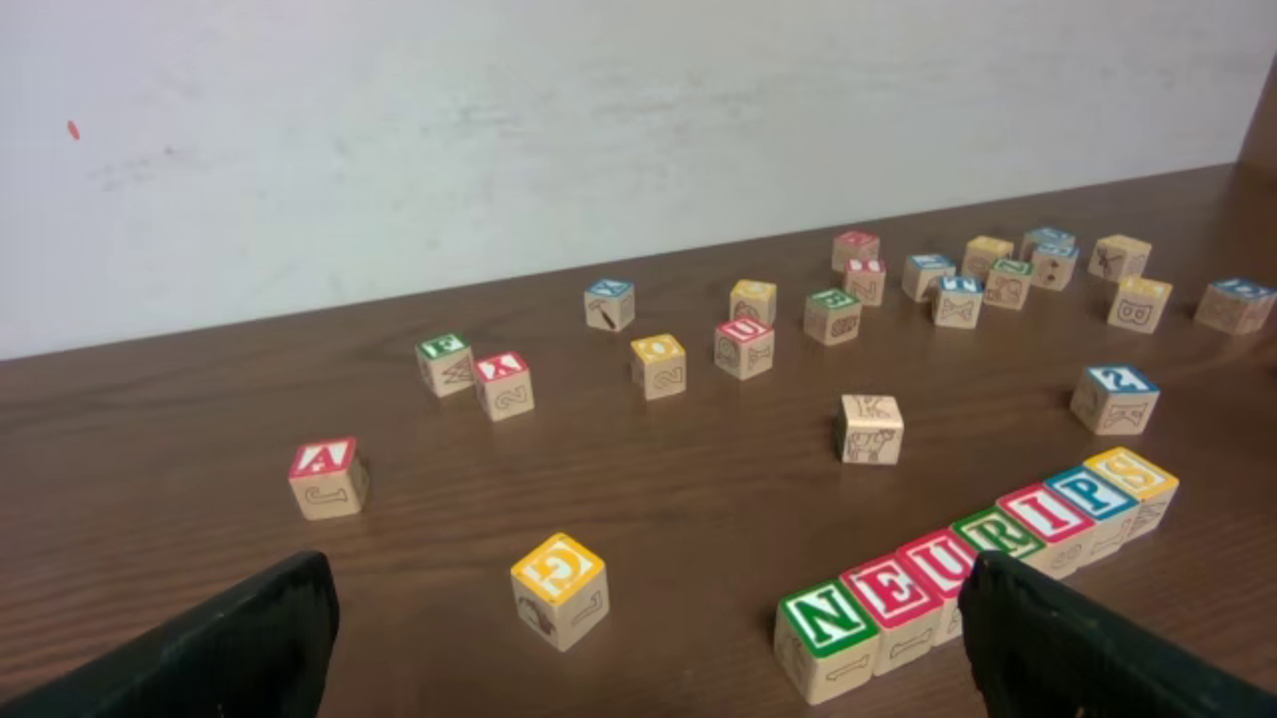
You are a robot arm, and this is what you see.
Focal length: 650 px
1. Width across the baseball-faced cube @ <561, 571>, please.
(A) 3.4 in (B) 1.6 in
B
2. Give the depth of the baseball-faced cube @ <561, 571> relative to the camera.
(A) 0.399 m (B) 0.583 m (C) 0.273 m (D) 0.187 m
C
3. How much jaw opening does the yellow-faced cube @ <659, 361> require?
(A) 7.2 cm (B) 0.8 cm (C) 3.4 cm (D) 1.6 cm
C
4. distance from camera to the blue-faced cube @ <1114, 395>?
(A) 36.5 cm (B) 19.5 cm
A
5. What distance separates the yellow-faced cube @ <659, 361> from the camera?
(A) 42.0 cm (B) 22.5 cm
A
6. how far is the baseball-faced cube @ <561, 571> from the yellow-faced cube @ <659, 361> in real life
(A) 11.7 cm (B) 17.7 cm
B
